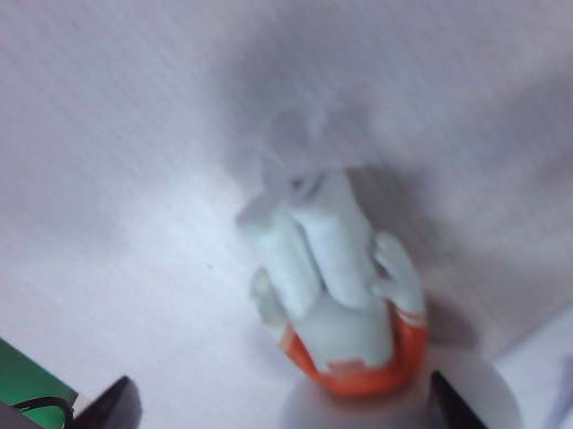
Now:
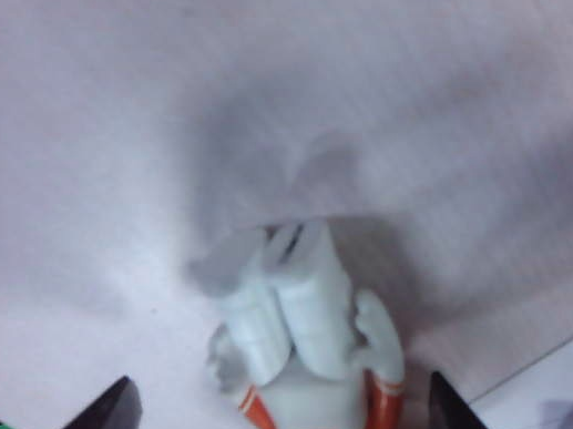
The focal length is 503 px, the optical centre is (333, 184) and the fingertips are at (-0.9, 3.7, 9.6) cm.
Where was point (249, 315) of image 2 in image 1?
[282, 253]
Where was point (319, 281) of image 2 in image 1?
[340, 218]
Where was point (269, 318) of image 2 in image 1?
[300, 256]
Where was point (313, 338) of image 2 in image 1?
[338, 271]
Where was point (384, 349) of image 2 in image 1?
[403, 281]
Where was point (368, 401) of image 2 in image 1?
[393, 332]
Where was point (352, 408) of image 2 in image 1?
[378, 336]
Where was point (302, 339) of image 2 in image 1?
[329, 272]
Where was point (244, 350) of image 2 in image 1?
[280, 288]
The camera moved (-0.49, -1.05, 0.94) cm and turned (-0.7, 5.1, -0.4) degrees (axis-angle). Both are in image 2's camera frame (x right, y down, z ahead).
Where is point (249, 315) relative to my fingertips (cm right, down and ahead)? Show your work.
In image 1: (282, 253)
Lens distortion: small
Without the rotation = (282, 253) rotated by (0.7, -5.1, 0.4) degrees = (236, 247)
Parallax in y = 247 - 315 = -68 px
Pixels from centre = 247 - 184 = 63 px
Depth = (focal length * move down - pixels from centre * move ahead) / parallax = (503 * (-1.05) - 63 * 0.94) / (-68) = (-528.15 - 59.22) / (-68) = -587.37 / (-68) = 8.6 cm
Right of the camera = (x - centre x) * depth / focal length = (249 - 333) * 8.6 / 503 = -1.4 cm
Down from the camera = (y - centre y) * depth / focal length = (315 - 184) * 8.6 / 503 = 2.2 cm
Offset = (right, down, depth) - fingertips = (-1.4, 2.2, 8.6) - (-0.9, 3.7, 9.6) = (-0.5, -1.5, -1.0) cm
Between the fingers? maybe
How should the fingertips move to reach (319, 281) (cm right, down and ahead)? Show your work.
In image 1: (340, 218)
Lens distortion: small
Without the rotation = (340, 218) rotated by (0.7, -5.1, 0.4) degrees = (295, 212)
Parallax in y = 212 - 281 = -69 px
Pixels from centre = 212 - 184 = 28 px
Depth = (focal length * move down - pixels from centre * move ahead) / parallax = (503 * (-1.05) - 28 * 0.94) / (-69) = (-528.15 - 26.32) / (-69) = -554.47 / (-69) = 8.0 cm
Right of the camera = (x - centre x) * depth / focal length = (319 - 333) * 8.0 / 503 = -0.2 cm
Down from the camera = (y - centre y) * depth / focal length = (281 - 184) * 8.0 / 503 = 1.5 cm
Offset = (right, down, depth) - fingertips = (-0.2, 1.5, 8.0) - (-0.9, 3.7, 9.6) = (0.7, -2.2, -1.6) cm
Between the fingers? no
